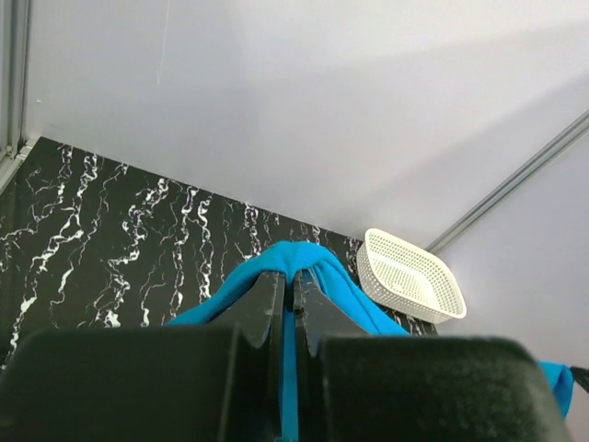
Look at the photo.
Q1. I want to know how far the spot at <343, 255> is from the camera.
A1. ~1.064 m.

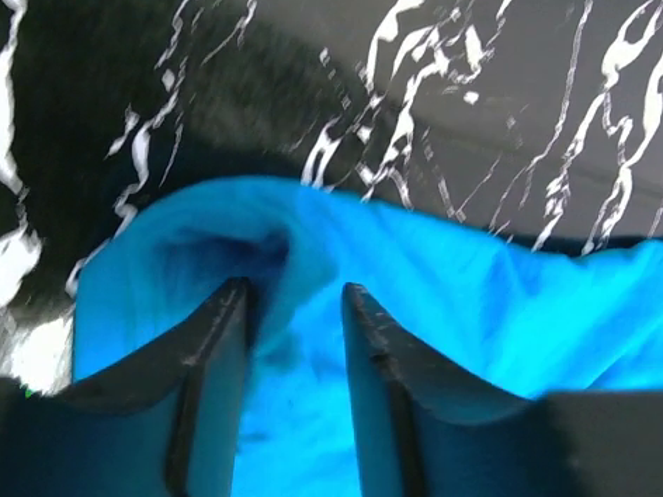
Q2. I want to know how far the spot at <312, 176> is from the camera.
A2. ~0.166 m.

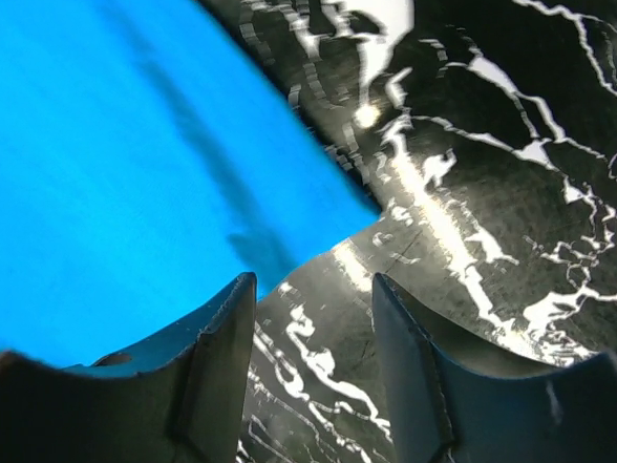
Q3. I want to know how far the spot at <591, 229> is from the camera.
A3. ~0.145 m.

